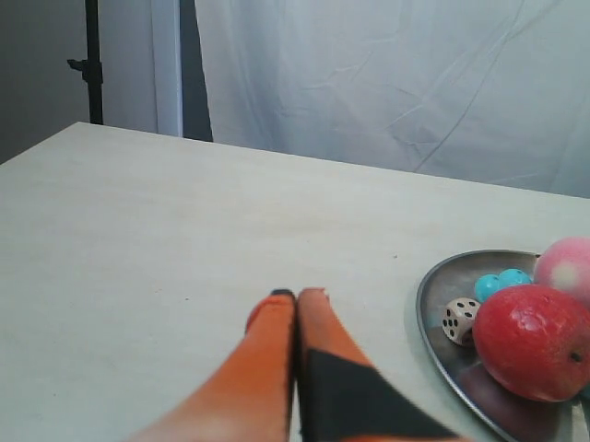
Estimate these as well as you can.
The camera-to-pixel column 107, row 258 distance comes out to 43.8 cm.
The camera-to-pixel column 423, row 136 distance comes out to 76.8 cm.
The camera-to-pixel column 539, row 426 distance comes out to 31.7 cm.
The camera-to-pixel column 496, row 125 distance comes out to 74.0 cm.
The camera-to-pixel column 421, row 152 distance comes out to 78.0 cm.
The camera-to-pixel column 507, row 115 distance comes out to 73.1 cm.
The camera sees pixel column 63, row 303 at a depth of 38.1 cm.
